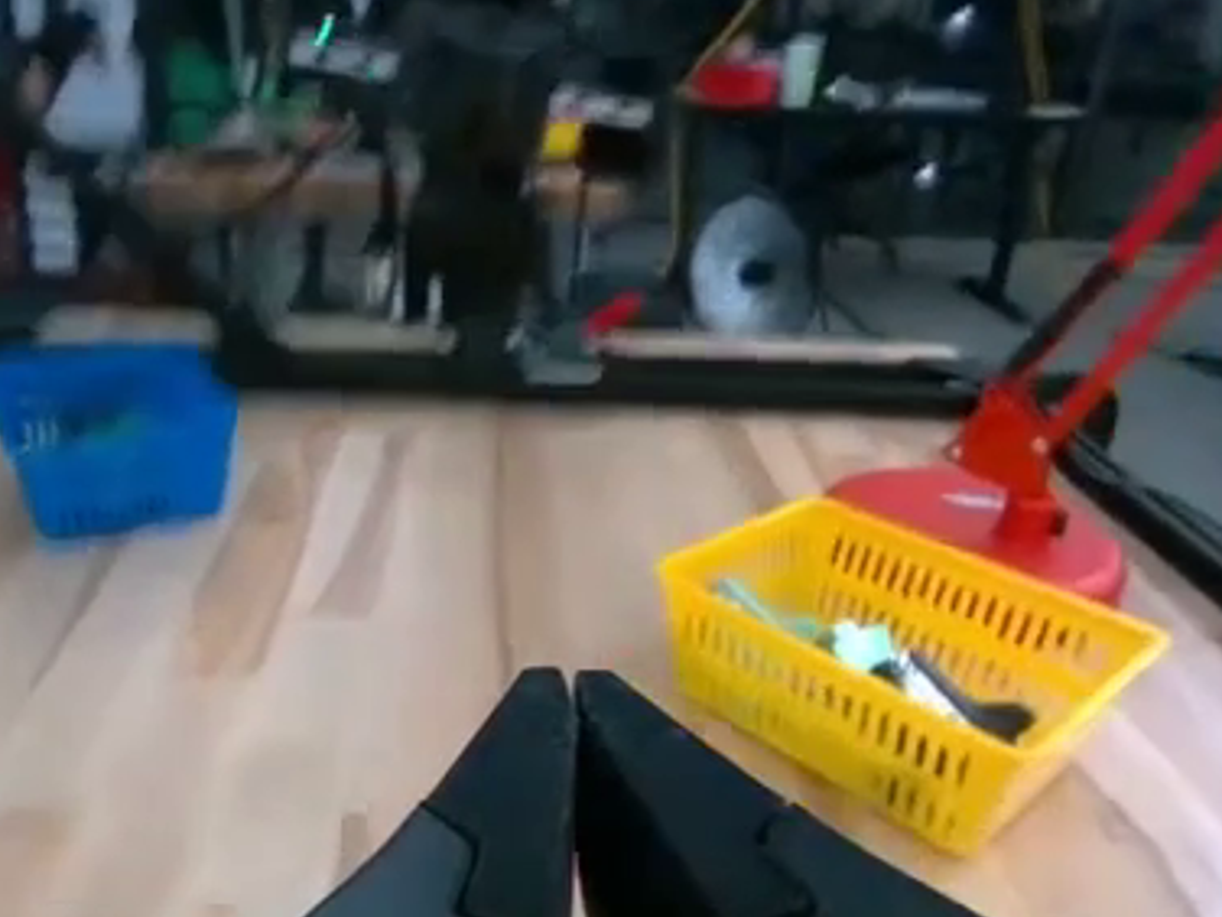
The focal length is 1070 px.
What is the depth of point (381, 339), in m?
0.803
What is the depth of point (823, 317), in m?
3.774
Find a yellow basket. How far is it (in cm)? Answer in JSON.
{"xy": [1028, 645], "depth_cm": 40.8}
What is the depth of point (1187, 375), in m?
3.820
